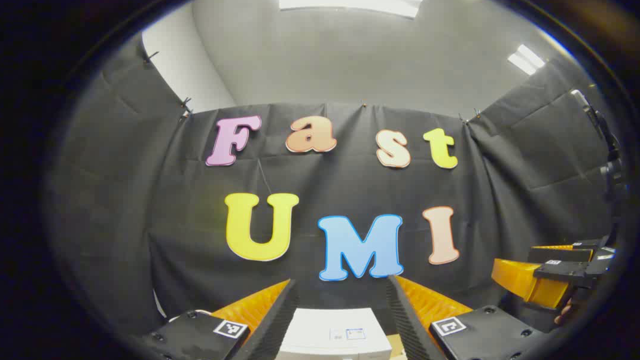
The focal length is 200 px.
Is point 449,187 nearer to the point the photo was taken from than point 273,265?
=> nope
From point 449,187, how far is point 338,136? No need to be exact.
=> 26 inches
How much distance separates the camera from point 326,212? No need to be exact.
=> 32 inches
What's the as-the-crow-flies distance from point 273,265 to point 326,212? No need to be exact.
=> 14 inches
